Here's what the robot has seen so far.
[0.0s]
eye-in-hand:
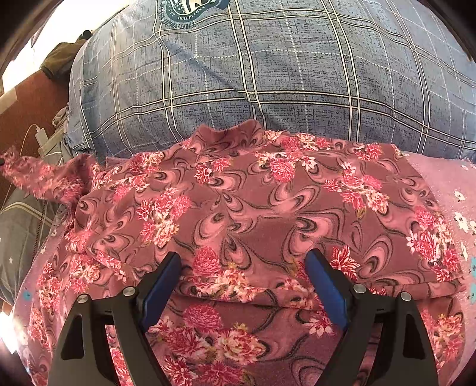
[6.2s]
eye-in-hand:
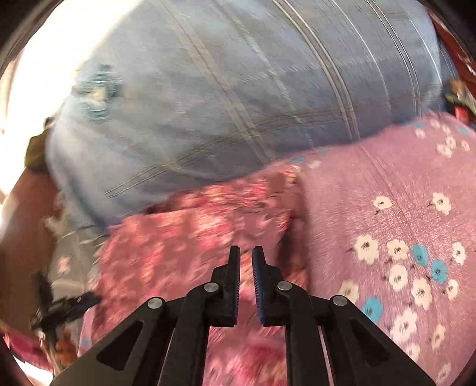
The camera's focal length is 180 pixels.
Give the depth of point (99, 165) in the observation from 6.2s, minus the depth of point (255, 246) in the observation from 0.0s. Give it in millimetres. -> 235 mm
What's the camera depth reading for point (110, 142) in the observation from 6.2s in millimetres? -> around 307 mm
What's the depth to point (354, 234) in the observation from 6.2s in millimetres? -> around 140 mm
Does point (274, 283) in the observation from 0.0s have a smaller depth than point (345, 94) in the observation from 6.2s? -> yep
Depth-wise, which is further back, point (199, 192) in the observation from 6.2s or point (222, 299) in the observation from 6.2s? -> point (199, 192) in the observation from 6.2s
